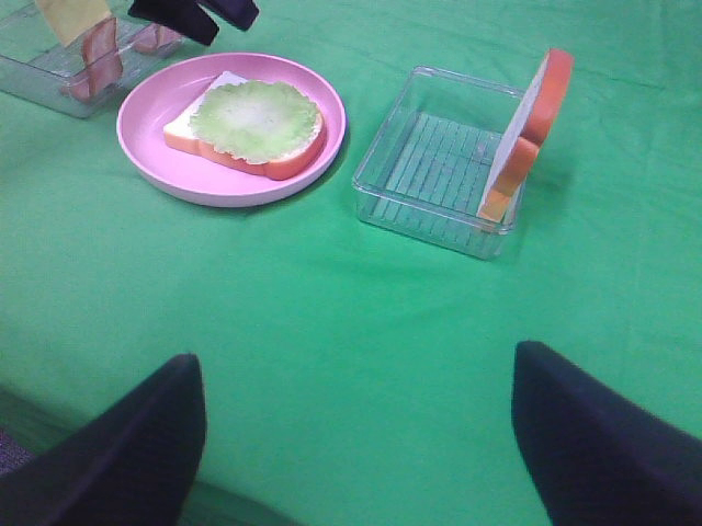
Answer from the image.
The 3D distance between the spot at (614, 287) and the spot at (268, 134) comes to 32 centimetres.
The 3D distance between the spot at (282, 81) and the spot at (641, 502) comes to 55 centimetres.
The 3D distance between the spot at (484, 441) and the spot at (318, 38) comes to 50 centimetres.
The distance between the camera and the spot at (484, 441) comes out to 35 centimetres.
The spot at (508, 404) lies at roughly 37 centimetres from the camera.
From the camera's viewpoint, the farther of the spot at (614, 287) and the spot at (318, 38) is the spot at (318, 38).
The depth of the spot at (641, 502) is 7 centimetres.
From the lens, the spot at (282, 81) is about 57 centimetres away.
